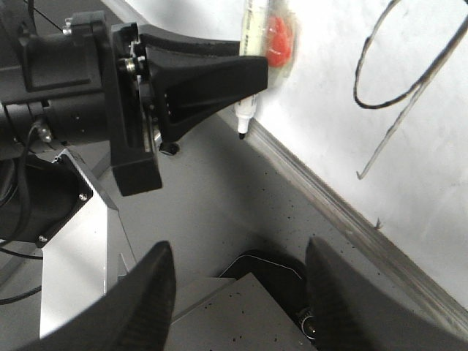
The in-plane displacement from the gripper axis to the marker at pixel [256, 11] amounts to 1.2 cm to the right and 8.3 cm up.
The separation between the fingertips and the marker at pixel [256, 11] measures 15.3 cm.
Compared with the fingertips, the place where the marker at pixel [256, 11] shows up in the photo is higher.
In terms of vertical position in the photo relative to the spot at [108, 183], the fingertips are further down.
